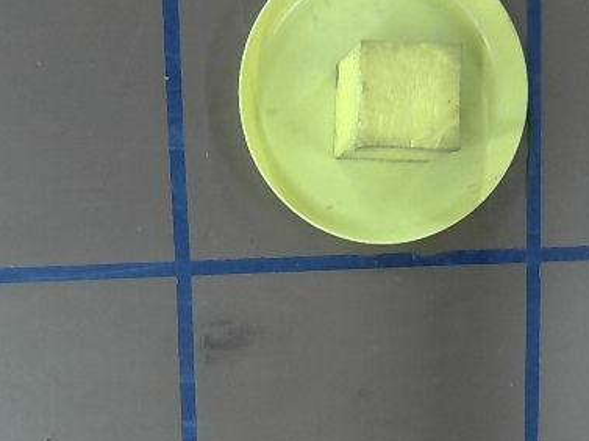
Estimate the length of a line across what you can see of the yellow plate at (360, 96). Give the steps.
Physical span ≈ 18.3 cm
Endpoints: (239, 96), (525, 96)
Apparent span = 525 − 239 = 286 px
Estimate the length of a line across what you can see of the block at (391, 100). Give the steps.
Physical span ≈ 7.4 cm
Endpoints: (336, 100), (458, 100)
Apparent span = 458 − 336 = 122 px
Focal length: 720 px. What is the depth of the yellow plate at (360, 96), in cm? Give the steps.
Depth = focal length × physical span ÷ apparent span = 720 × 18.3 ÷ 286 = 46.1 cm
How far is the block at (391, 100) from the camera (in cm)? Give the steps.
Depth = focal length × physical span ÷ apparent span = 720 × 7.4 ÷ 122 = 43.7 cm
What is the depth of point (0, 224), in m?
0.458
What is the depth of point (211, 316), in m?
0.476
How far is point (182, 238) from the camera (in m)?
0.469
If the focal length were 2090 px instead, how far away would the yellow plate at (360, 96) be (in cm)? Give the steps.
Depth = focal length × physical span ÷ apparent span = 2090 × 18.3 ÷ 286 = 133.7 cm
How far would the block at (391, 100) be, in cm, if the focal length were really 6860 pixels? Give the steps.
Depth = focal length × physical span ÷ apparent span = 6860 × 7.4 ÷ 122 = 416.1 cm
